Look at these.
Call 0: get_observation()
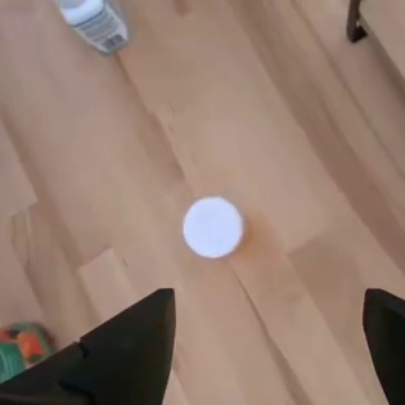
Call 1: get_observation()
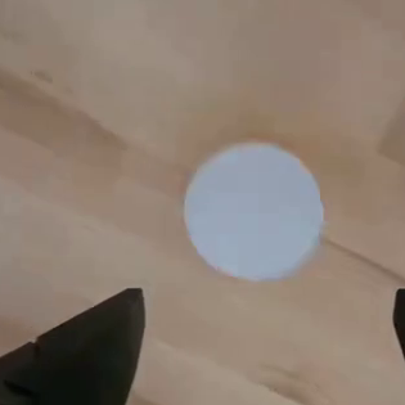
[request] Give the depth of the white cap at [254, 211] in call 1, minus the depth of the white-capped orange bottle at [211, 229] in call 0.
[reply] -17.0 cm
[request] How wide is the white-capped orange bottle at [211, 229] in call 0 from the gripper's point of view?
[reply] 4.5 cm
